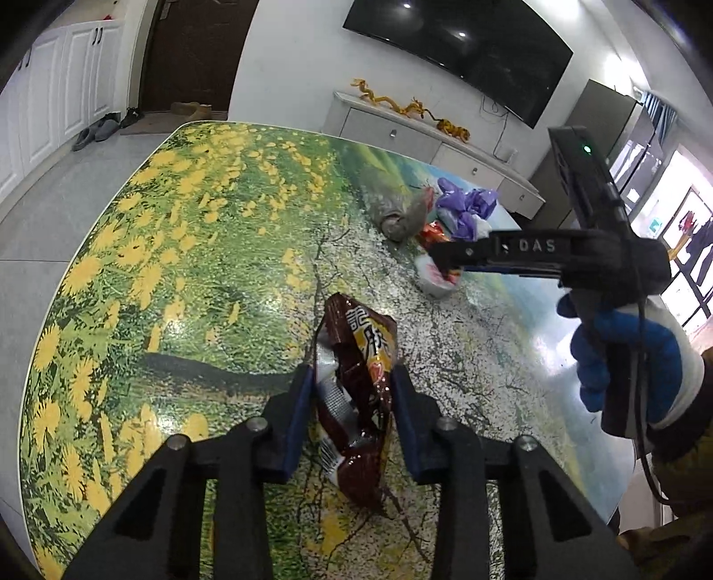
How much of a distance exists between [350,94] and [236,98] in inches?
26.90

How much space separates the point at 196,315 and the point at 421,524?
15.9 centimetres

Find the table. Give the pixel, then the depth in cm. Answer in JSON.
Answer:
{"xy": [178, 268], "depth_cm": 14.5}

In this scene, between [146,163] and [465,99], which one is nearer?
[146,163]

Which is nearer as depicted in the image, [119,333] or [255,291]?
[119,333]

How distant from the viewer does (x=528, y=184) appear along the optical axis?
1.72 metres

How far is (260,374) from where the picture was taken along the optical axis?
0.410ft

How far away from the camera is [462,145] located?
1.43 meters

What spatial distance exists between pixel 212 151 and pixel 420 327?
0.28 meters

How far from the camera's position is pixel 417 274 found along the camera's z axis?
21.8cm

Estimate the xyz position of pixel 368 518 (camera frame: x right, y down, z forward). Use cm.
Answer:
(0.7, 9.8, 9.5)

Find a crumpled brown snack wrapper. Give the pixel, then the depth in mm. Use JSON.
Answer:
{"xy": [357, 402], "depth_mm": 108}

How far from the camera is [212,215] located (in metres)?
0.18

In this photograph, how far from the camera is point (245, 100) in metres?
1.21

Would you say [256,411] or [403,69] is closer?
[256,411]

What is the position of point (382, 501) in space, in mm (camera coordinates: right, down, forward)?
(14, 93, 101)

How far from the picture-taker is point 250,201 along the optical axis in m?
0.21

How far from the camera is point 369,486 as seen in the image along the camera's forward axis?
92mm

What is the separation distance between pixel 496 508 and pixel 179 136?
48.1 cm
